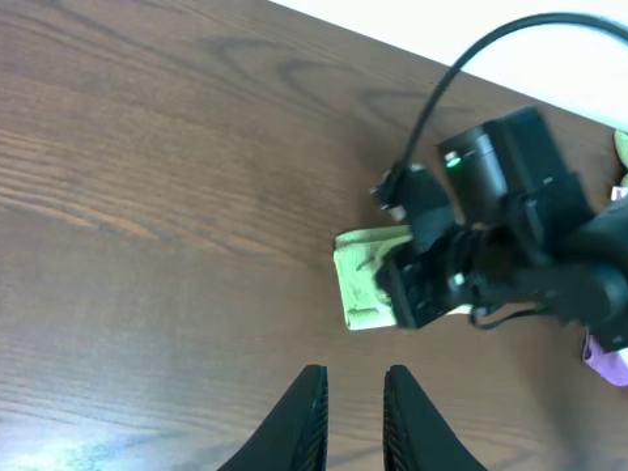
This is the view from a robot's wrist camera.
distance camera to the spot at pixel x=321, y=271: 49.8 cm
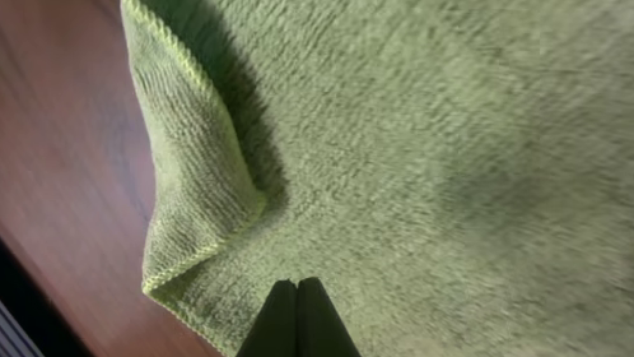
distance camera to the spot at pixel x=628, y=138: 10.1 cm
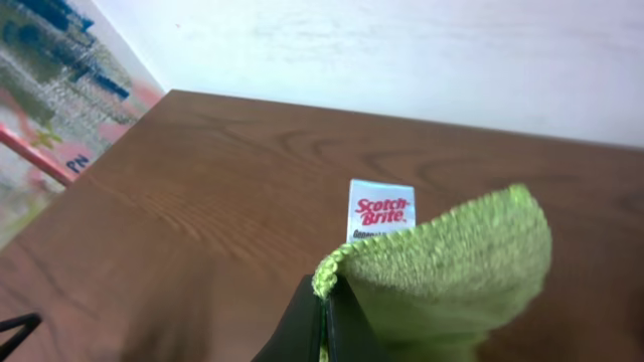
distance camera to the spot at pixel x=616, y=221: 36.8 cm
